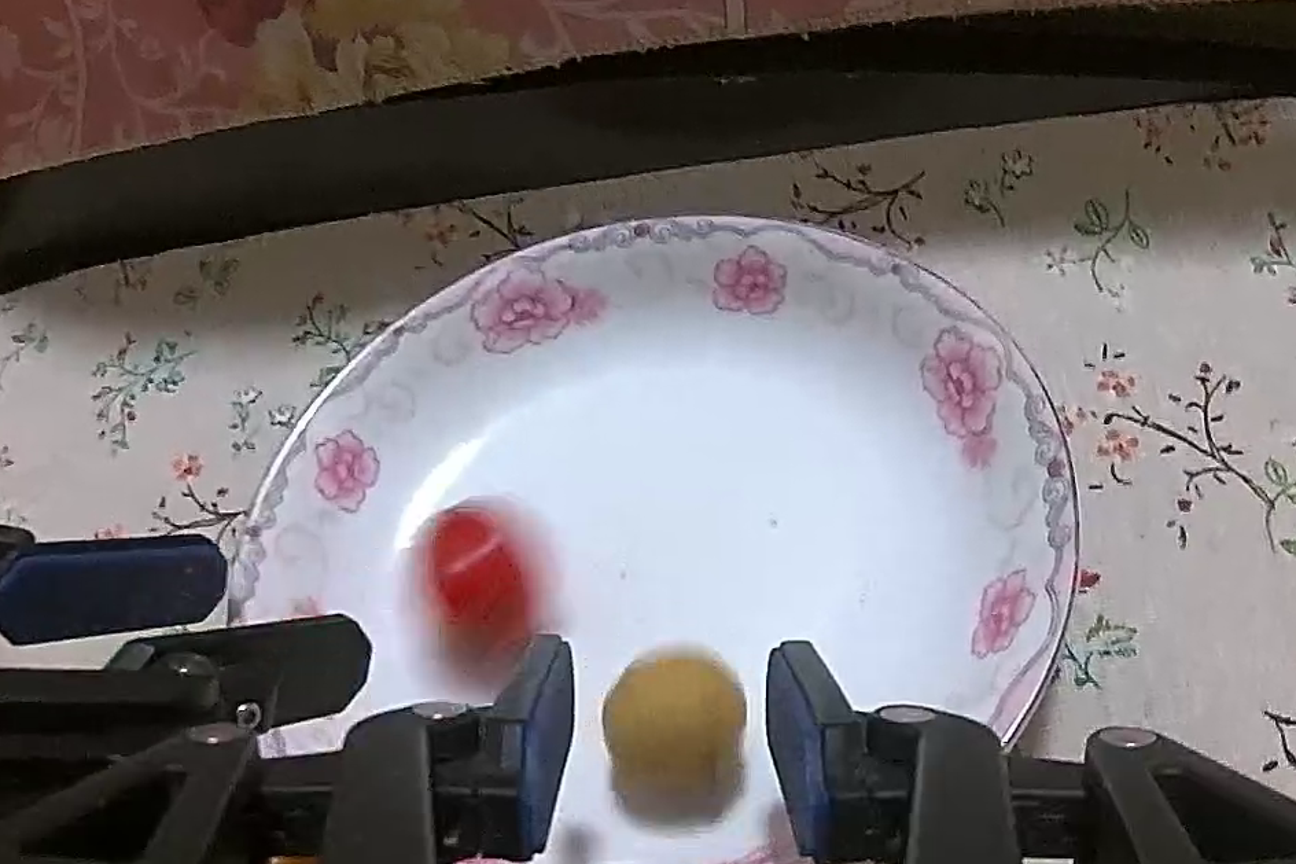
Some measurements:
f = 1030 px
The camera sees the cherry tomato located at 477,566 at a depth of 20 cm.
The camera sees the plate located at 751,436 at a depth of 25 cm.
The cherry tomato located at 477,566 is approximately 2 cm in width.
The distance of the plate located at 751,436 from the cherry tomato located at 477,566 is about 8 cm.
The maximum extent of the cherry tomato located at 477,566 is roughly 3 cm.
